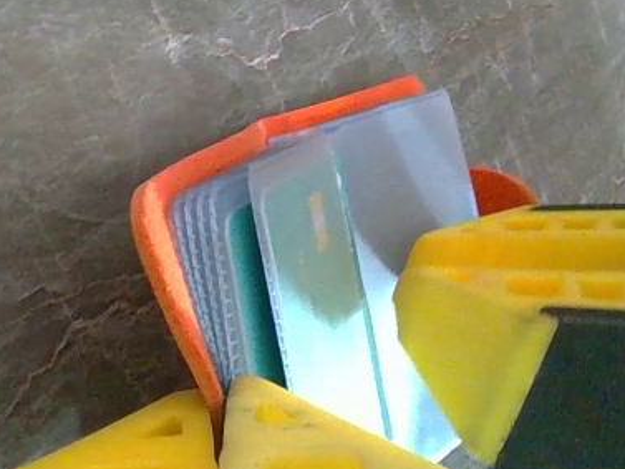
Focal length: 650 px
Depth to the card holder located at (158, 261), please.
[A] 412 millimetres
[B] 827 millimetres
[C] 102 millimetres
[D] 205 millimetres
[C] 102 millimetres
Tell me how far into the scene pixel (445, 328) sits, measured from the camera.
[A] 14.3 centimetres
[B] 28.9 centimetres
[A] 14.3 centimetres
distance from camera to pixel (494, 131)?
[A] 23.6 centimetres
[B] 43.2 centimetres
[A] 23.6 centimetres
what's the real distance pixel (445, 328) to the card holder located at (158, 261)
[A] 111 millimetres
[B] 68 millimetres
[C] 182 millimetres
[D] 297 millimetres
[B] 68 millimetres
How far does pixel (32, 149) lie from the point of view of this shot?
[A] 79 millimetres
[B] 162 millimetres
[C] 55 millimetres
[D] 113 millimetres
[D] 113 millimetres
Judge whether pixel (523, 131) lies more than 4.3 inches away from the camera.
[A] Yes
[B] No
[A] Yes
